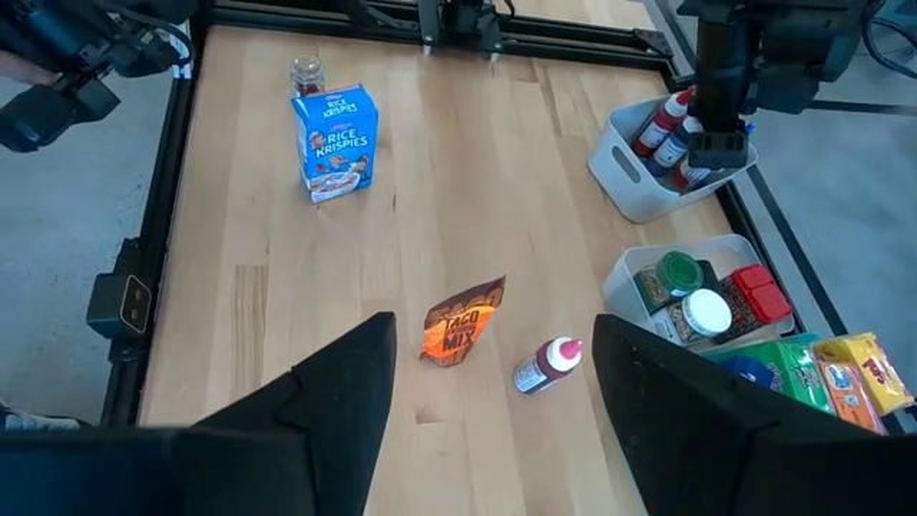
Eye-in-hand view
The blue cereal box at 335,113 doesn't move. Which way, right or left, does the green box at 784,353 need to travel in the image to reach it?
Left

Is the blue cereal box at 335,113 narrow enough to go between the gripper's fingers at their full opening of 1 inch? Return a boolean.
False

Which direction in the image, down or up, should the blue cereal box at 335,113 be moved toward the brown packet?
Down

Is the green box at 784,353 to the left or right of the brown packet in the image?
Right

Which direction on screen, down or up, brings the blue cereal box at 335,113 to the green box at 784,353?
Down

